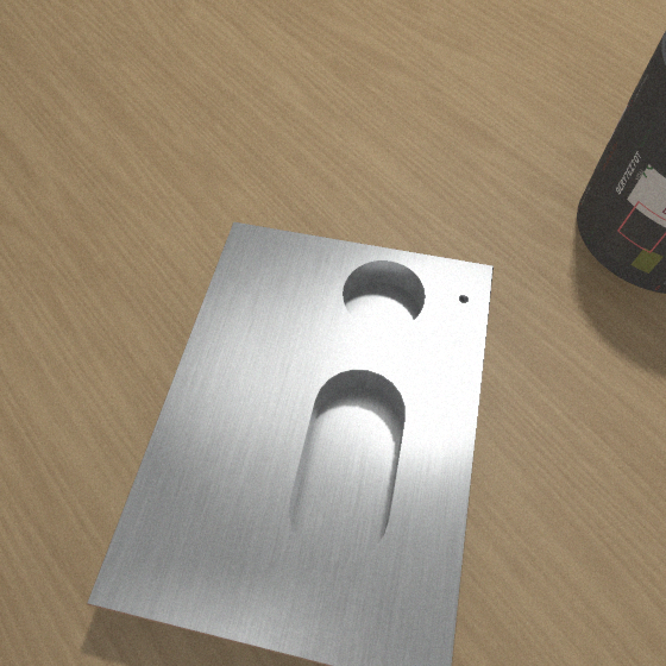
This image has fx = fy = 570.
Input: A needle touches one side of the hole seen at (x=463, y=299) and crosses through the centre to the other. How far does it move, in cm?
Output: 0.5
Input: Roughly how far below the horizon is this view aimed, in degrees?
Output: 61
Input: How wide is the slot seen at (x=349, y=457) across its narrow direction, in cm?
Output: 4.2
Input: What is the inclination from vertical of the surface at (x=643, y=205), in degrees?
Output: 1
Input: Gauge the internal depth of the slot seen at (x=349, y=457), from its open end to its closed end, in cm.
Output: 2.1
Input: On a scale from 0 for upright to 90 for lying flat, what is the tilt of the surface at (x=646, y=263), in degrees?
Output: 2
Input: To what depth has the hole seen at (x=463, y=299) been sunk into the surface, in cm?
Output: 0.6
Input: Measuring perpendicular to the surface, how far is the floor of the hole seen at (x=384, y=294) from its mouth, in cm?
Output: 2.0
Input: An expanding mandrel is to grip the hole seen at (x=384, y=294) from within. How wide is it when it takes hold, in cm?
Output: 4.2
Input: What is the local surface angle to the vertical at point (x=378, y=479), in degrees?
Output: 90
